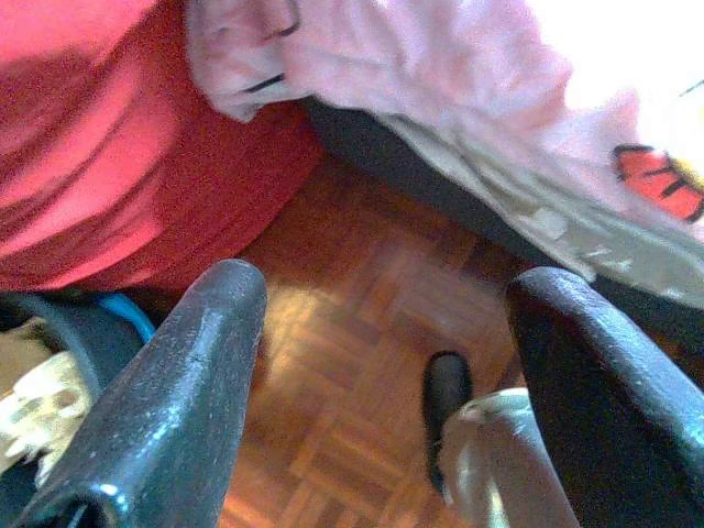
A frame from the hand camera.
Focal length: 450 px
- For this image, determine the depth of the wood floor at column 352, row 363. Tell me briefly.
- It's 65.4 centimetres away.
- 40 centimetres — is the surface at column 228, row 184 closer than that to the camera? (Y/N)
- N.
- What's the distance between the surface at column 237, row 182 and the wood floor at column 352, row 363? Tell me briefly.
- Looks like 31.1 centimetres.
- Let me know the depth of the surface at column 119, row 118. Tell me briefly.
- About 33.0 centimetres.
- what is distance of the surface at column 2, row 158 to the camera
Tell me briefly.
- 25.1 centimetres.
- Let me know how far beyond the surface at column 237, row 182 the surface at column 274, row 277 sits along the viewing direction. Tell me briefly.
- That's about 16.4 centimetres.
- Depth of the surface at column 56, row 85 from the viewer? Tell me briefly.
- I'd say 24.4 centimetres.
